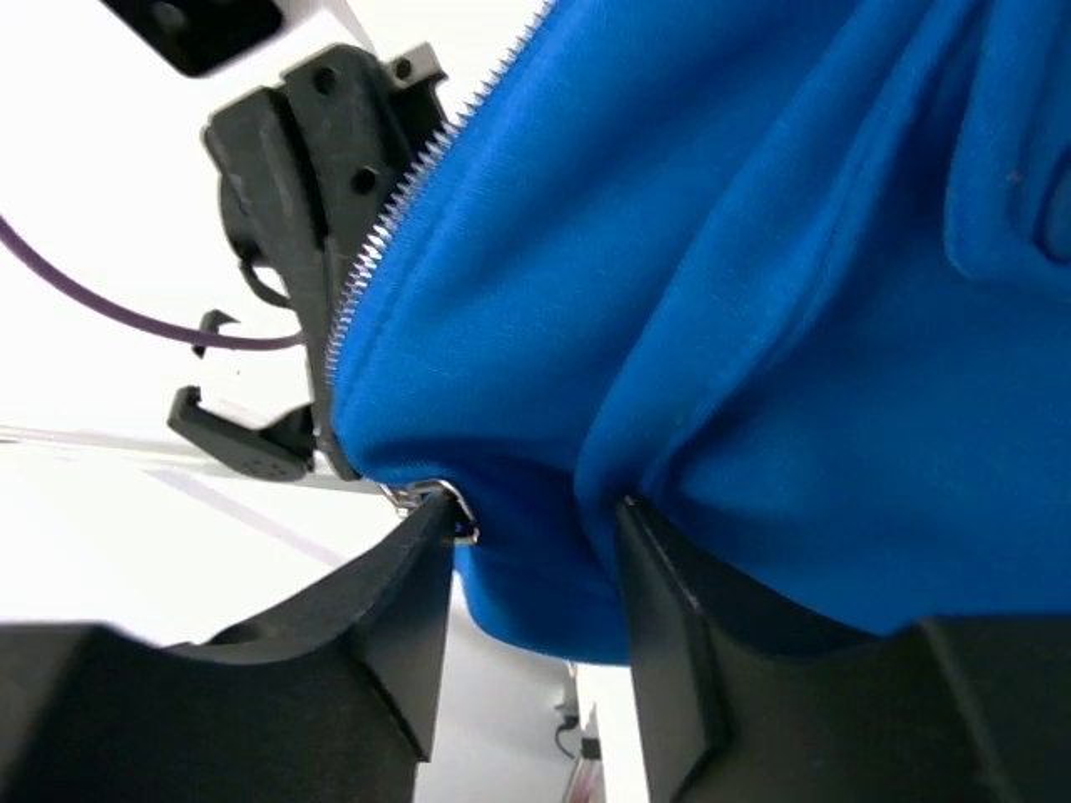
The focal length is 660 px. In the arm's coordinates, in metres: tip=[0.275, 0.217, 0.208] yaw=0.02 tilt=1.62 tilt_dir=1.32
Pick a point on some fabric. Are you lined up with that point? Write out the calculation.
Fabric: at (730, 268)
Spot straight below the gripper: (718, 527)
Error right in the image ≈ 0.063 m
Error up in the image ≈ -0.004 m
Image right, in the arm's axes = (cos(yaw), sin(yaw)) = (cos(0.02), sin(0.02)) = (1.000, 0.020)
Image up, in the arm's axes = (-sin(yaw), cos(yaw)) = (-0.020, 1.000)
Move = error right · image right + error up · image up = 0.063 · (1.000, 0.020) + (-0.004) · (-0.020, 1.000) = (0.063, -0.003) m
Goal = tip + move = (0.275, 0.217) + (0.063, -0.003) = (0.338, 0.214) m
Length of the move = √(0.063² + (-0.003)²) = 0.063 m
Lined up (within 0.02 m)? 0.063 ≥ 0.02, so no
